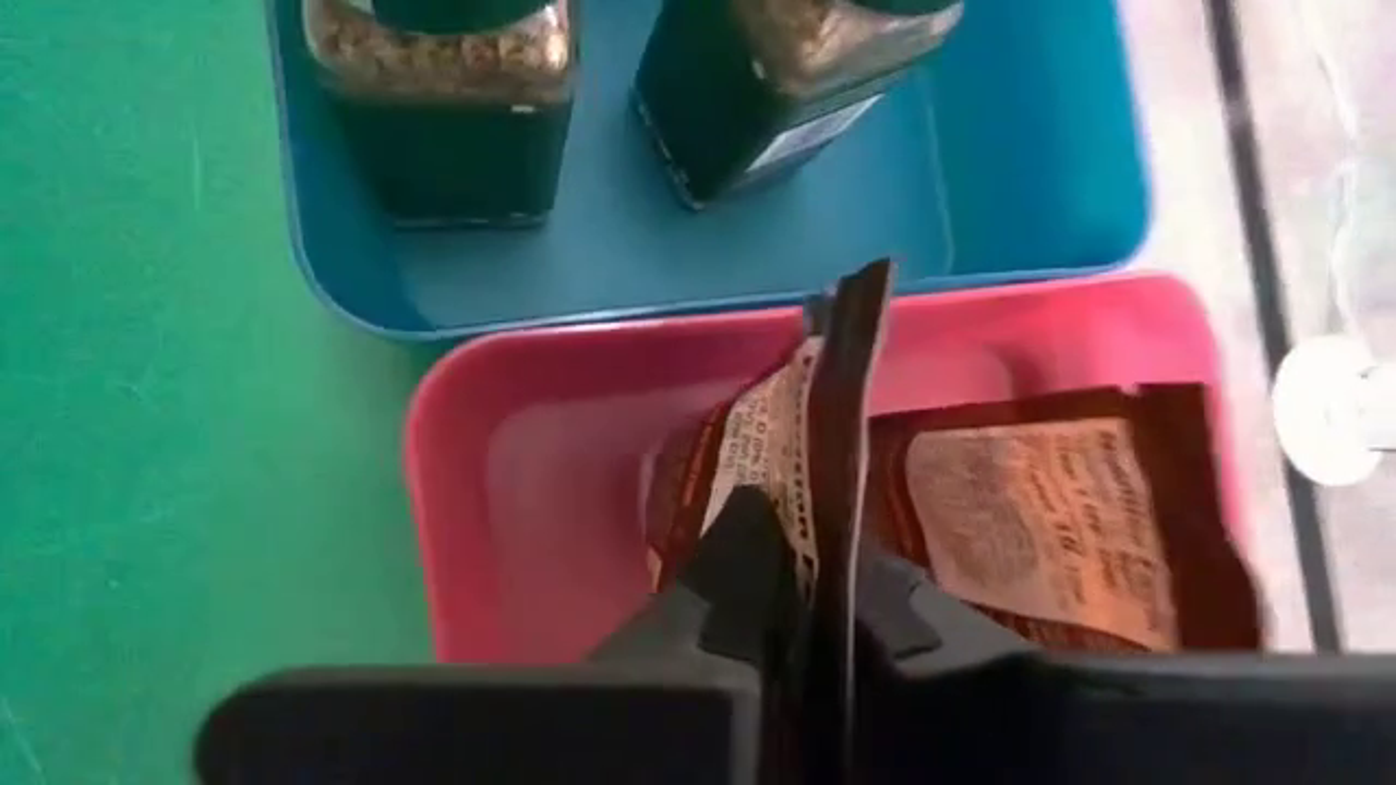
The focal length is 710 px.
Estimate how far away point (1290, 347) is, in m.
0.272
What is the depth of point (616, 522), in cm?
19.2
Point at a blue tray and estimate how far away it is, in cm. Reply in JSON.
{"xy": [982, 177], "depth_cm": 21.5}
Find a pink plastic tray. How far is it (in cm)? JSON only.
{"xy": [546, 406], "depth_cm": 18.9}
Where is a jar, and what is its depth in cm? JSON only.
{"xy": [448, 73], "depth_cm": 10.5}
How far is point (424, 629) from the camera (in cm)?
17.9
